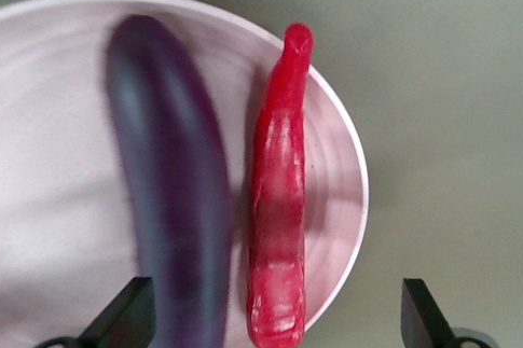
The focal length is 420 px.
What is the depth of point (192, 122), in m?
0.151
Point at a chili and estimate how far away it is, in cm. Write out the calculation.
Pixel: (279, 200)
Edges: (251, 192), (304, 193)
Size in pixels = √((304 - 251)² + (193 - 192)²) = 53 px
Actual size ≈ 2.3 cm
Depth = focal length × actual size / size in pixels = 420 × 2.3 / 53 = 18.2 cm
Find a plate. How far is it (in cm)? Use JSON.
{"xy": [23, 190], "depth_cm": 17.0}
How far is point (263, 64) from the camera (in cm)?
17.8
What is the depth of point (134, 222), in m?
0.167
